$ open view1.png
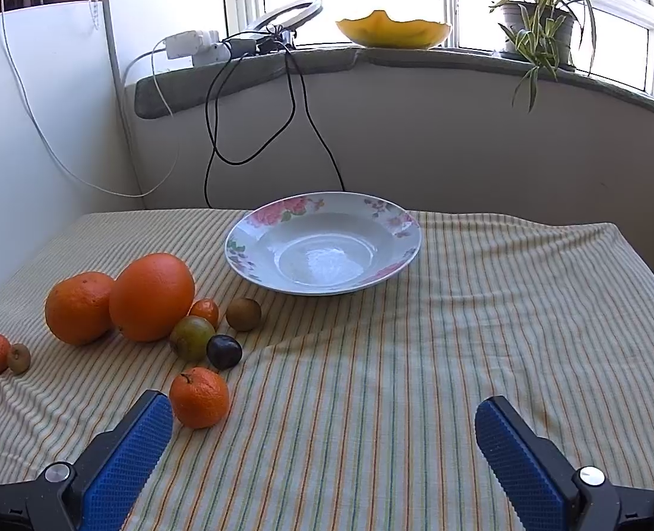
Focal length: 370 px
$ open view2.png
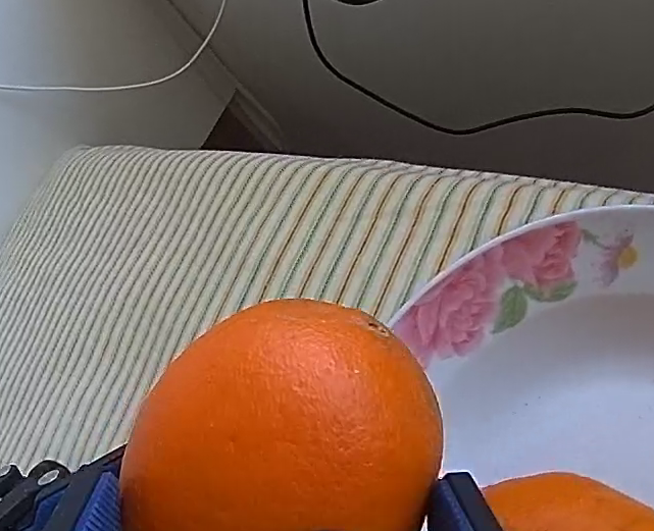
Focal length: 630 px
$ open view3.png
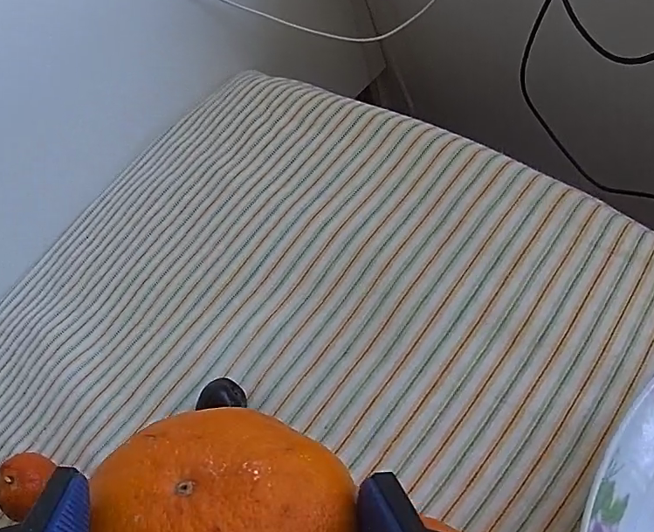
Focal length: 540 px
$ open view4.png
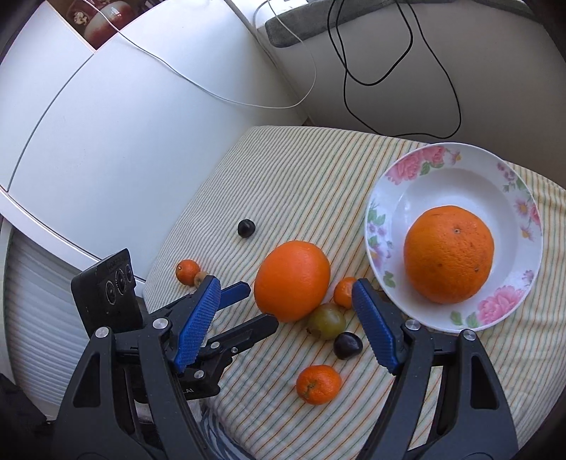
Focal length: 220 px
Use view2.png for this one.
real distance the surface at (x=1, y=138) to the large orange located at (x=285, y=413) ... 42.8 centimeters.
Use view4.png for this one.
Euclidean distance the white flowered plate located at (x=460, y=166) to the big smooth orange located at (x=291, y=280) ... 19.8 centimeters.
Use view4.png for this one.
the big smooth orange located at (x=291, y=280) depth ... 16.7 centimeters.
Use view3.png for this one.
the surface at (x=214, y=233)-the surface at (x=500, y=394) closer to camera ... The surface at (x=500, y=394).
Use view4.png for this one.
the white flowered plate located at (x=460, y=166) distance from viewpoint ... 15.9 centimeters.
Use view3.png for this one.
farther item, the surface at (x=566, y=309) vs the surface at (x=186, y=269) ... The surface at (x=186, y=269).
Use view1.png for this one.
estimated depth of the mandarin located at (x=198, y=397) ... 18.9 centimeters.
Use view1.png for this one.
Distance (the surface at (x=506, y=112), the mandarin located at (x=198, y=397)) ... 56.5 centimeters.
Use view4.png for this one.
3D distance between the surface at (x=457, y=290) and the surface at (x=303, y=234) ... 17.3 centimeters.
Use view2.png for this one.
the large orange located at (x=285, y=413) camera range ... 10.6 centimeters.
